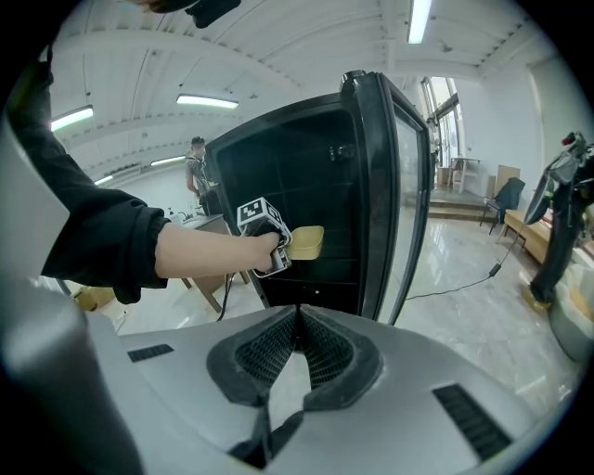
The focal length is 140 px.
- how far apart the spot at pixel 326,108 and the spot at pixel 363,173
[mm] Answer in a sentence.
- I get 133 millimeters.
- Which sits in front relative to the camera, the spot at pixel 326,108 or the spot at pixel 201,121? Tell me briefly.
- The spot at pixel 326,108, by the look of it.
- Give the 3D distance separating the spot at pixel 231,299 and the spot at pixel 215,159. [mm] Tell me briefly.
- 1278 millimeters or so.
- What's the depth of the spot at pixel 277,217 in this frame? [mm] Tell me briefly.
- Roughly 311 millimeters.
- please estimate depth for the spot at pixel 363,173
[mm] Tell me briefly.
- Estimated at 213 millimeters.
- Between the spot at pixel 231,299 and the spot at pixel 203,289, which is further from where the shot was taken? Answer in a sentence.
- It's the spot at pixel 231,299.
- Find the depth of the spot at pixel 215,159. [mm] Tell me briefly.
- Somewhere near 292 millimeters.
